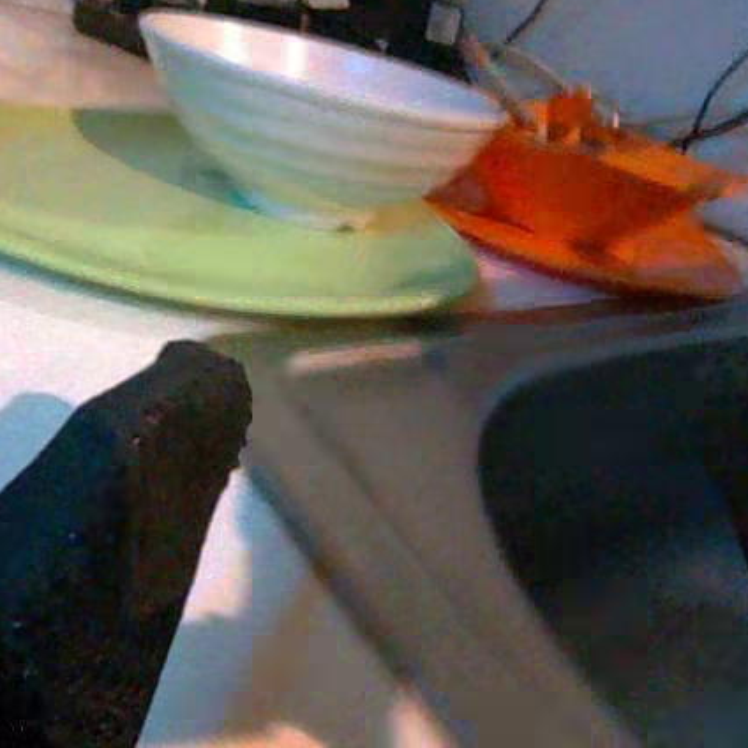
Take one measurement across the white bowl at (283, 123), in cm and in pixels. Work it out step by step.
Actual size ≈ 12.0 cm
Endpoints: (167, 94), (458, 169)
Size in pixels = √((458 - 167)² + (169 - 94)²) = 301 px
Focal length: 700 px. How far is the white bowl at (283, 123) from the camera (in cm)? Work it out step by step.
Depth = focal length × actual size / size in pixels = 700 × 12.0 / 301 = 27.9 cm
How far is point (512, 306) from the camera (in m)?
0.307
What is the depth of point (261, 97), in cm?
25.0
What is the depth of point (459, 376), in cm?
23.4
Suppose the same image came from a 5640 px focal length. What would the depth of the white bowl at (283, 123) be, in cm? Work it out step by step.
Depth = focal length × actual size / size in pixels = 5640 × 12.0 / 301 = 224.9 cm
